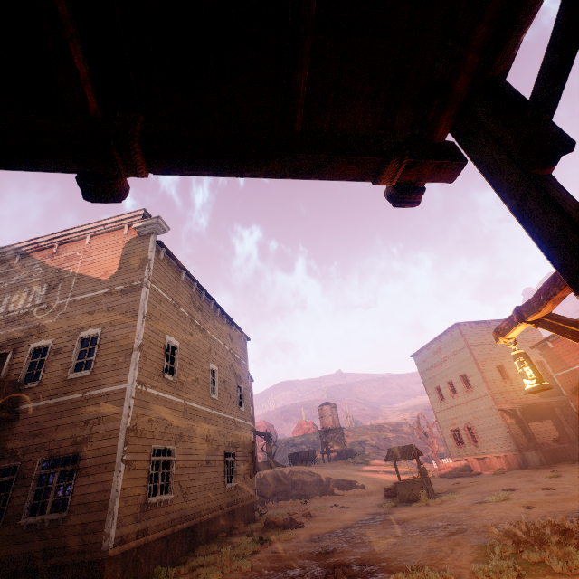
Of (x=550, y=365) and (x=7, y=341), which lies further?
(x=550, y=365)

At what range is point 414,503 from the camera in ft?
42.7

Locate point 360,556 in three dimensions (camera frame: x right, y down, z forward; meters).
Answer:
(1.78, 6.72, 7.27)

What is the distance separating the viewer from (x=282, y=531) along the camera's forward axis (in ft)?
38.8

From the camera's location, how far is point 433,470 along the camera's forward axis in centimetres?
3127

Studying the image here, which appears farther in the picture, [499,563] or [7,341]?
[7,341]

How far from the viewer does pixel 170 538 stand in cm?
947

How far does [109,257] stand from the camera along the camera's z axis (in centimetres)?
1244

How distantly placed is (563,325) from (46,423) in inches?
497

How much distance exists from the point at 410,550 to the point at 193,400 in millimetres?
9173

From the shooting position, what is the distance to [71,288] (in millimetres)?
11984

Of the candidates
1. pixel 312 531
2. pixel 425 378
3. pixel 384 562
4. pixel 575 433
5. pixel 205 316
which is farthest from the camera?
pixel 425 378

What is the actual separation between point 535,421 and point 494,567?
75.7ft

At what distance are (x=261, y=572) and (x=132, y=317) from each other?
28.0ft

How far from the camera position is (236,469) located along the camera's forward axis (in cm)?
1536

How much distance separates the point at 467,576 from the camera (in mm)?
5227

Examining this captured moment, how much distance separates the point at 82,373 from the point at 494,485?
1910 centimetres

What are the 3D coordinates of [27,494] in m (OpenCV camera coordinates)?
(-7.36, 5.76, 8.13)

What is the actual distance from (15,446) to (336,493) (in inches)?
759

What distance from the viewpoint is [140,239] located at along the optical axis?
1260 cm

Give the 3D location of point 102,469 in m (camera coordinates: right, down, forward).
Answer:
(-5.19, 5.02, 8.05)

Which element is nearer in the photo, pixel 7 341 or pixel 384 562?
pixel 384 562

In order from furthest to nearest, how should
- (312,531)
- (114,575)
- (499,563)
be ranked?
(312,531) → (114,575) → (499,563)
